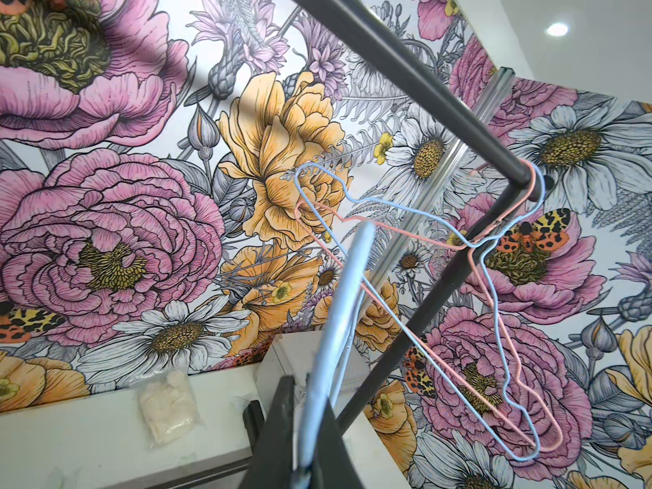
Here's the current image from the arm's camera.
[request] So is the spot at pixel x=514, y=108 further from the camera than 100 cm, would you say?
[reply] nope
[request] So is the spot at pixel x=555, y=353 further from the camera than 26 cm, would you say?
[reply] yep
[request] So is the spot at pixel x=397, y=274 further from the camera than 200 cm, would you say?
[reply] nope
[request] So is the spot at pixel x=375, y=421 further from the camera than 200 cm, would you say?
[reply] nope
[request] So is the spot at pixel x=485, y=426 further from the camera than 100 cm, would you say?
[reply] nope
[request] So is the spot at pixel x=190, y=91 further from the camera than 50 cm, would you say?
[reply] nope
